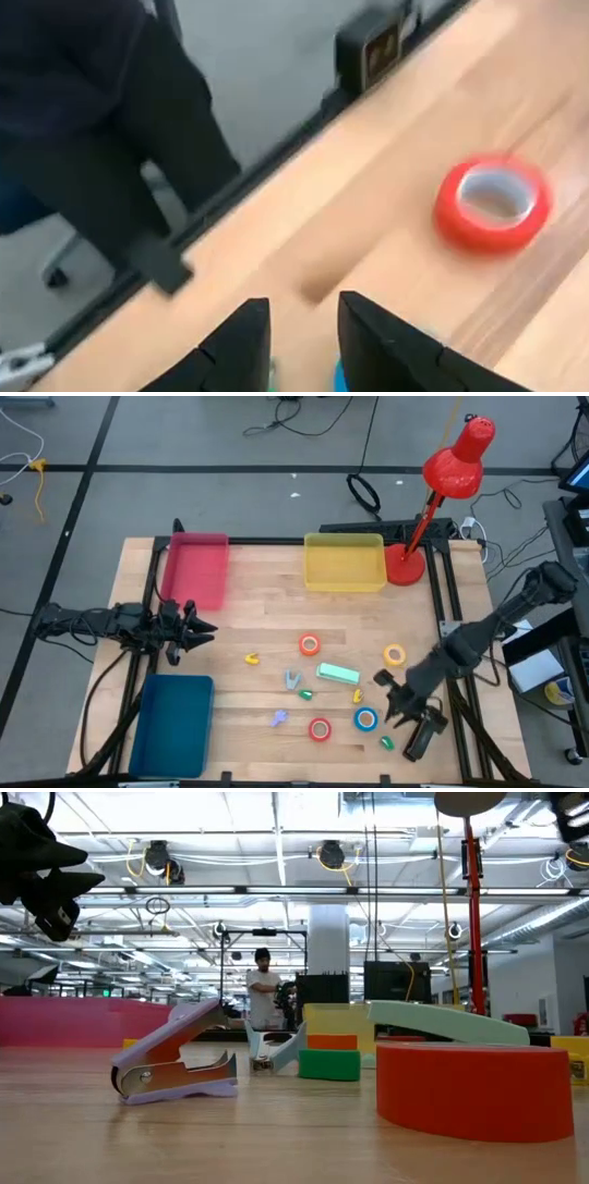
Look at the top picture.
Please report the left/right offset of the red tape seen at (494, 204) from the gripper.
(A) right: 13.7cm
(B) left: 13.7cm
(A) right: 13.7cm
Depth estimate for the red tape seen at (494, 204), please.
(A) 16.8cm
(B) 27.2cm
(B) 27.2cm
